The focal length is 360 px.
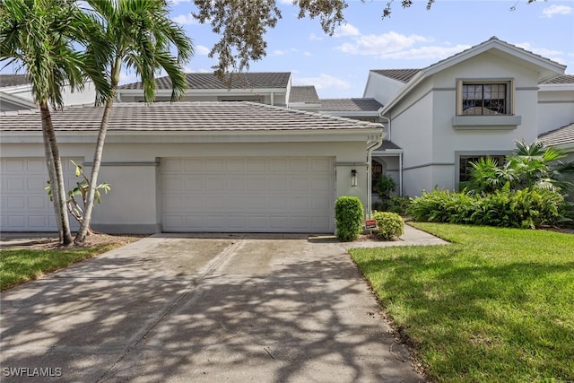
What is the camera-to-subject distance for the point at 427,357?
3279 millimetres

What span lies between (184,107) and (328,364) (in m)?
12.2

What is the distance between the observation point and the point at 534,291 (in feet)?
15.9

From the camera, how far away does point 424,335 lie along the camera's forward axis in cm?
367

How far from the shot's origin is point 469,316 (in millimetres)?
4105

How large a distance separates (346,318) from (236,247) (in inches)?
189

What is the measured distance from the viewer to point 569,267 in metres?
6.04

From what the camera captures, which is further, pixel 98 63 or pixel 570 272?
pixel 98 63

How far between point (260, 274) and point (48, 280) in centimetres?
345

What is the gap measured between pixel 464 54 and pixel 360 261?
442 inches

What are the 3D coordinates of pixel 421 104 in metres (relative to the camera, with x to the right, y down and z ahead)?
(5.80, -3.77, 15.72)

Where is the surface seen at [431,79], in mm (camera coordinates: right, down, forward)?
(5803, -4492, 14547)

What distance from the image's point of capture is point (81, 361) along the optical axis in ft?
10.9

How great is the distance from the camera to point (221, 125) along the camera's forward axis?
1070 cm

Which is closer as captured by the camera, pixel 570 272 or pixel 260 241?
pixel 570 272

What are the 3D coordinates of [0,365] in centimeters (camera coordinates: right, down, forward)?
(-257, 156, 326)

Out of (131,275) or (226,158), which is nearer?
(131,275)

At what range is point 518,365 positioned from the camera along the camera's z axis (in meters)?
3.08

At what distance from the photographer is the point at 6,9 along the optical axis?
6574 mm

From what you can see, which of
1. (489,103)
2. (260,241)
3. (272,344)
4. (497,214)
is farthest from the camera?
(489,103)

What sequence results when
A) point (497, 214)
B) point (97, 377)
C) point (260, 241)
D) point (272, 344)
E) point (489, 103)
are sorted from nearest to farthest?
point (97, 377), point (272, 344), point (260, 241), point (497, 214), point (489, 103)

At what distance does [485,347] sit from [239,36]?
6.71 metres

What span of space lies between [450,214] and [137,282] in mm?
10056
